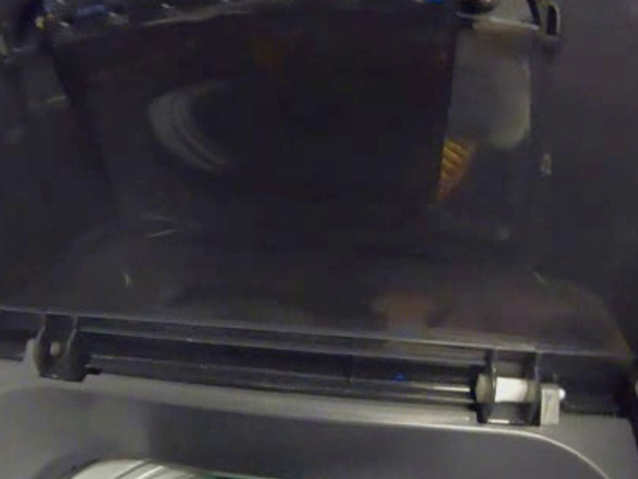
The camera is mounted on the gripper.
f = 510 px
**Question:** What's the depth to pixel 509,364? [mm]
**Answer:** 216 mm.

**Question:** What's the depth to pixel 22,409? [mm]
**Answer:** 221 mm.

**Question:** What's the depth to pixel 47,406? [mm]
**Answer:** 224 mm.

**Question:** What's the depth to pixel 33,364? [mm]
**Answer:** 232 mm.

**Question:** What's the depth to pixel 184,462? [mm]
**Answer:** 230 mm.

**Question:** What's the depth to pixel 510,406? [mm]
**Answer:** 202 mm.

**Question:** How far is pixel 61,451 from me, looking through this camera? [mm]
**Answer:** 234 mm.

